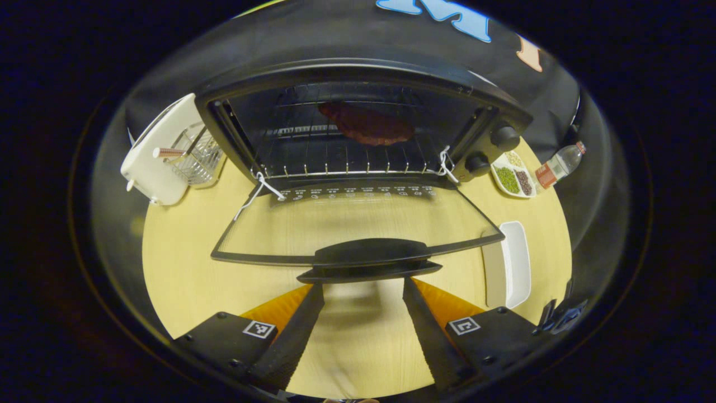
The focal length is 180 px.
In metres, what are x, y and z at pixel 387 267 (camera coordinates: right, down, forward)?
(0.021, 0.052, 0.120)

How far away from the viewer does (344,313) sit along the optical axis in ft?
0.57

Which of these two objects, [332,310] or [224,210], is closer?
[332,310]

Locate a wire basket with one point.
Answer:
[196, 154]

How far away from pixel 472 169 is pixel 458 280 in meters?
0.17

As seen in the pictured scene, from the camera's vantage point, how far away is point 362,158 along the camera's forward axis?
0.23 m

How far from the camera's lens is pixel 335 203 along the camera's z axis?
9.20 inches

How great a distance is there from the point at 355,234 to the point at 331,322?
129mm

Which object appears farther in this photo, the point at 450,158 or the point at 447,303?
the point at 450,158

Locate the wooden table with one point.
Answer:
[179, 268]

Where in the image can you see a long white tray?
(514, 263)

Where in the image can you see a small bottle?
(554, 165)

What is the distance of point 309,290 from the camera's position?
120mm

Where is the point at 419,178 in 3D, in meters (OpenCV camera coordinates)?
(0.087, -0.041, 0.241)

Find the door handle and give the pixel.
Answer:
[369,253]

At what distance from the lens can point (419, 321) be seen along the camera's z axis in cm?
8.7

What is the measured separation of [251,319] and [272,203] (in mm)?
184

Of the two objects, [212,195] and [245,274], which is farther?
[212,195]

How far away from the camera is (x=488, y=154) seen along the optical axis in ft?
0.60

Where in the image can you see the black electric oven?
[358, 75]

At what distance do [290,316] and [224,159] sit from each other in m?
0.33

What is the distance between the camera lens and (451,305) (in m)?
0.09

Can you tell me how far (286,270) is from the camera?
195 mm
